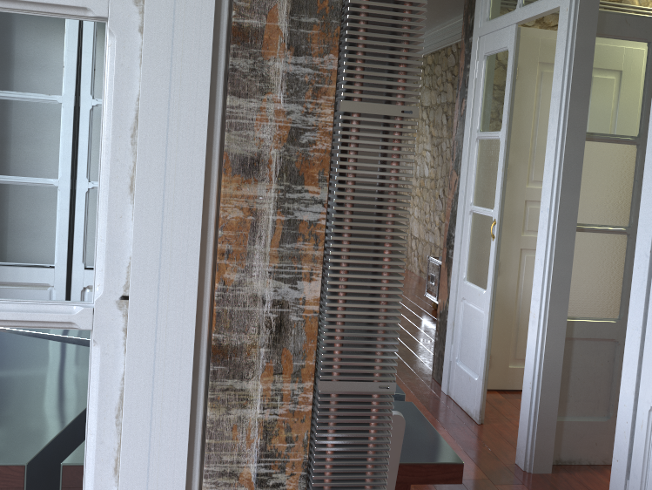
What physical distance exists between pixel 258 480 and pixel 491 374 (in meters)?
3.98

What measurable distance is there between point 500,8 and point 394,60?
3.51 m

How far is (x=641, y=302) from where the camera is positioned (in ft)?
9.13

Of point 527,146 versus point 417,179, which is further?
point 417,179

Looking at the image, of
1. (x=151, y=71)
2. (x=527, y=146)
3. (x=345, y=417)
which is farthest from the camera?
(x=527, y=146)

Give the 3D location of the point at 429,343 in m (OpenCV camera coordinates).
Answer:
(0.82, 0.78, 6.09)

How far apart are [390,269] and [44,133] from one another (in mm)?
516

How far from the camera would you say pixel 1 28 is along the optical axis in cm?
103

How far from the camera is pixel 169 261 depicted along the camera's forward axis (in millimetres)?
1086

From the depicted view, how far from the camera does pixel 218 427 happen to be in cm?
112

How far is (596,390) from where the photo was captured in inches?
149

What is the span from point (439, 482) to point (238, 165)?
1232mm

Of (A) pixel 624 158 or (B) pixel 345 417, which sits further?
(A) pixel 624 158

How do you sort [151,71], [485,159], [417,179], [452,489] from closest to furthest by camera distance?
[151,71], [452,489], [485,159], [417,179]

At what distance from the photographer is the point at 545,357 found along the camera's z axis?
141 inches

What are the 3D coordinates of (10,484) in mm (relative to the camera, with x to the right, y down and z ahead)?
(-448, 339, 1115)

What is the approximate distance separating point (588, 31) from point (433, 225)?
18.9 feet

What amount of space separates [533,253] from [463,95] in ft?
3.57

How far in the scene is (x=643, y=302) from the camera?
277 centimetres

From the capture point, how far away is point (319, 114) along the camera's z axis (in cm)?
108

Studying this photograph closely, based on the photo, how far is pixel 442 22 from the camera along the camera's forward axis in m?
8.60

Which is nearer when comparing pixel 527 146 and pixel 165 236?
pixel 165 236

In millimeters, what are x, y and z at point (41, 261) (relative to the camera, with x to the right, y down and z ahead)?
(-397, 22, 1082)
